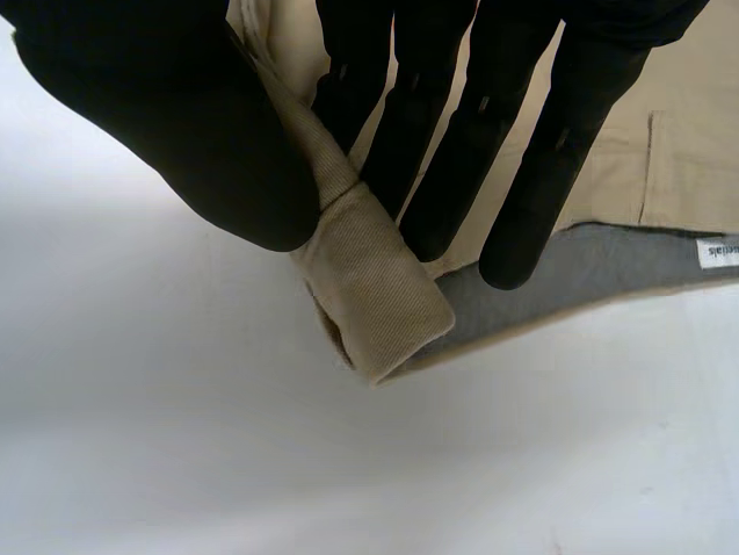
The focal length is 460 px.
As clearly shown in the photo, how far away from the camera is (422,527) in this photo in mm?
194

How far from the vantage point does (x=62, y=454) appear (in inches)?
6.81

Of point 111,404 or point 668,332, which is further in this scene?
point 668,332

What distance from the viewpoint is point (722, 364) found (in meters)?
0.247

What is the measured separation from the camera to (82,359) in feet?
0.581

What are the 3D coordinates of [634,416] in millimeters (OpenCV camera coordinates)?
(131, 69, 227)

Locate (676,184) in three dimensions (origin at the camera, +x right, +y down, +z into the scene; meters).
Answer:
(0.170, -0.052, 0.251)

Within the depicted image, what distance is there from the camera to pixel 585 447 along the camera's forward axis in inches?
8.55

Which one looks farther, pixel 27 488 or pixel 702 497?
pixel 702 497

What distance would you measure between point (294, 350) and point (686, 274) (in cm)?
21.3

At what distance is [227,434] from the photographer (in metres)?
0.183

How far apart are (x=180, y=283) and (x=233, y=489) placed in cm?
8.5

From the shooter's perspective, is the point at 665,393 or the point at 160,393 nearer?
the point at 160,393

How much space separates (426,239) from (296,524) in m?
0.130

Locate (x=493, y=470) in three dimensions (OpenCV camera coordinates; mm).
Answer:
(55, 86, 204)

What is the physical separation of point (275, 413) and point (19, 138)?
15.2 cm

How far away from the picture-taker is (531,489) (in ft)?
0.680

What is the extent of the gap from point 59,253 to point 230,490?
0.116 meters

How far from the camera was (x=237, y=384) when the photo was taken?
0.185 meters

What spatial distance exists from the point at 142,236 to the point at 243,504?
115 mm

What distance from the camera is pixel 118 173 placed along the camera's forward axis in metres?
0.185
